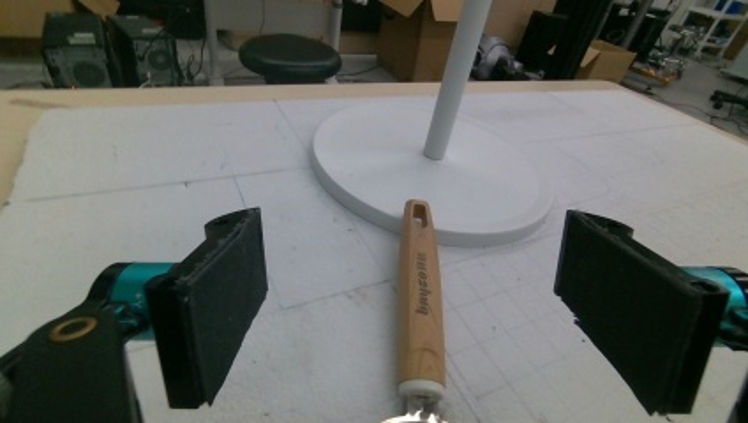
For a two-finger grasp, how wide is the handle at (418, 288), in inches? 0.8
